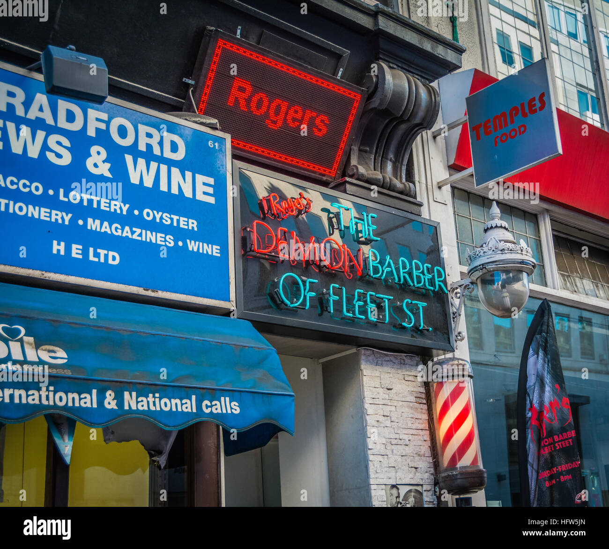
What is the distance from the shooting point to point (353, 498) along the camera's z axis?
707 centimetres

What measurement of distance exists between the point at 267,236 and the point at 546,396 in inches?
139

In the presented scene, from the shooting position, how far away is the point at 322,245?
7.13 m

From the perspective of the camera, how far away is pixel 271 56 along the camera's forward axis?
7219 mm

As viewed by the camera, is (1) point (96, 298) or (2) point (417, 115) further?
(2) point (417, 115)

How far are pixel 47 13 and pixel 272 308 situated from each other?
3130mm

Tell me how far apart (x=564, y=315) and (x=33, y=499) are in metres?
7.48

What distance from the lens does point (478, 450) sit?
735 cm

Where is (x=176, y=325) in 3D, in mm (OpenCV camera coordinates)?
(-974, 384, 5543)

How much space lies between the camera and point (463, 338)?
811 cm

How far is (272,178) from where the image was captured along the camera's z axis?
7.00 metres

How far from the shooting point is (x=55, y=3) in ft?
19.9

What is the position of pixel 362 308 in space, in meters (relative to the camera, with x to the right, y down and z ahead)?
(0.58, 0.34, 7.26)

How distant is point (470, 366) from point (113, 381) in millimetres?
4189

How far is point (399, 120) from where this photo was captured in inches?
322

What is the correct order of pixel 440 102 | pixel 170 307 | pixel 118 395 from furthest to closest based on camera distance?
1. pixel 440 102
2. pixel 170 307
3. pixel 118 395

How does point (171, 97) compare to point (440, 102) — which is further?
point (440, 102)

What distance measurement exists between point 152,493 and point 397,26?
5.50 meters

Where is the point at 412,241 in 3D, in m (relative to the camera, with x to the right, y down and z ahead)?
(1.18, -0.36, 8.01)

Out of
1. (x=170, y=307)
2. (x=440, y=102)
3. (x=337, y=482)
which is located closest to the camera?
(x=170, y=307)

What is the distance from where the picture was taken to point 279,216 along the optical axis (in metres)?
6.88

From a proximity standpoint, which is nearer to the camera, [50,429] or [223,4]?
[50,429]

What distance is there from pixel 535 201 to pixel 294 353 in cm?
453
